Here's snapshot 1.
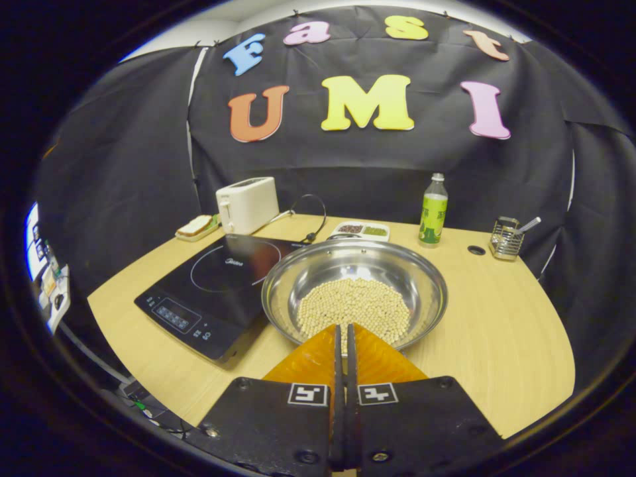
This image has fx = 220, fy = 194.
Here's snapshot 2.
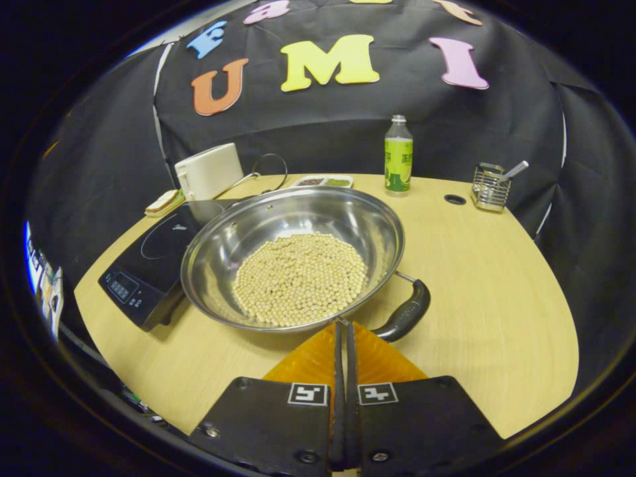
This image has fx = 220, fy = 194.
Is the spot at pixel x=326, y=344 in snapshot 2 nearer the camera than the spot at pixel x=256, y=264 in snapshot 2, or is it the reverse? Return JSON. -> {"answer": "spot at pixel x=326, y=344 in snapshot 2"}
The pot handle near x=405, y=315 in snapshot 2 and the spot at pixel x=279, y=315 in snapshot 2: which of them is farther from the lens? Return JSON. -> {"answer": "spot at pixel x=279, y=315 in snapshot 2"}
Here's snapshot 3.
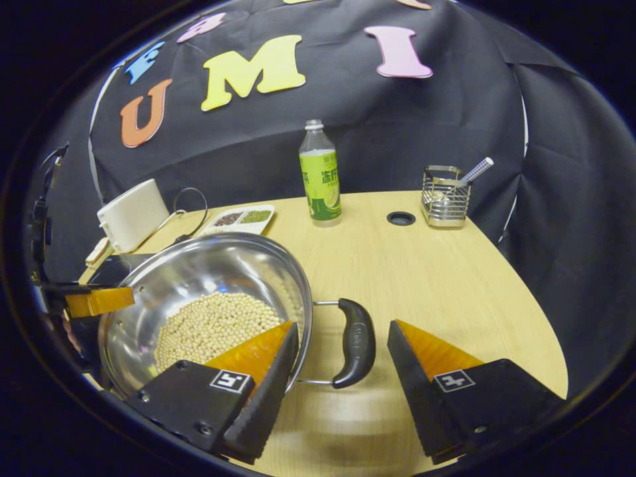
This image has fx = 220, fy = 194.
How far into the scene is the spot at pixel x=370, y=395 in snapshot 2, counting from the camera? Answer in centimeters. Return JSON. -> {"answer_cm": 5.7}
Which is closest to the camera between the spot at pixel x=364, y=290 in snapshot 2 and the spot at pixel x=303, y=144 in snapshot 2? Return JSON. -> {"answer": "spot at pixel x=364, y=290 in snapshot 2"}
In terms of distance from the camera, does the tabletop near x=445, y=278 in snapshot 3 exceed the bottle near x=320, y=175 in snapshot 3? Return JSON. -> {"answer": false}
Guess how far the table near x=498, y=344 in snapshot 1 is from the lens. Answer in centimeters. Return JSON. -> {"answer_cm": 19.6}
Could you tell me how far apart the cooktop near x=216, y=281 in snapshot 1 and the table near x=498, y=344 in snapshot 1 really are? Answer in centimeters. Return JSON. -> {"answer_cm": 48.9}
